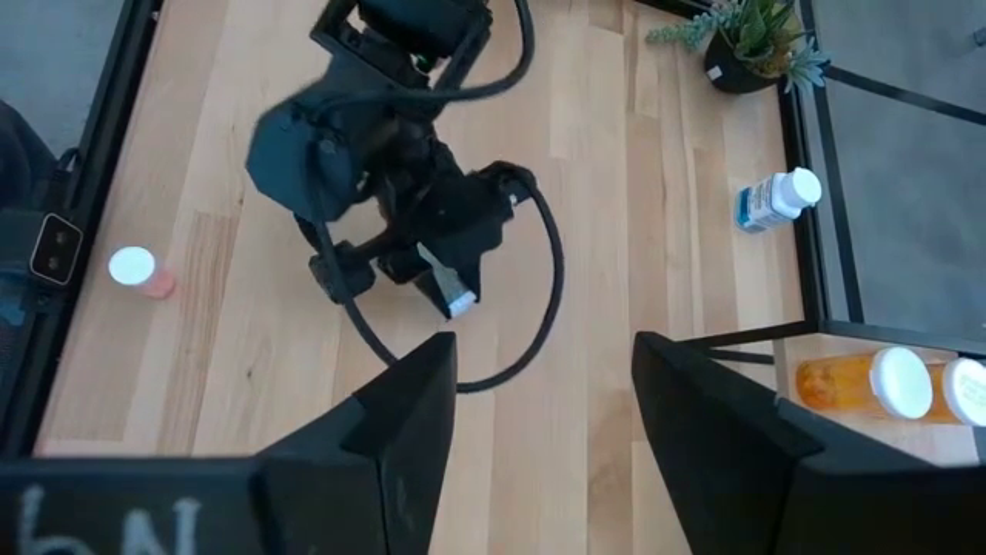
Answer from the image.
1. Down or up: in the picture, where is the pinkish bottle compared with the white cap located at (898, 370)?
up
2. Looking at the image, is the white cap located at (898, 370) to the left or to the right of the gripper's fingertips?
right
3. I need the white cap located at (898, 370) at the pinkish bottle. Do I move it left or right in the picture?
left
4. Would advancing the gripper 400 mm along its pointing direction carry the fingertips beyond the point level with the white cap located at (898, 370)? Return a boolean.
True
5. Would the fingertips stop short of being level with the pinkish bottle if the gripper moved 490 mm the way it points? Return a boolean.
False
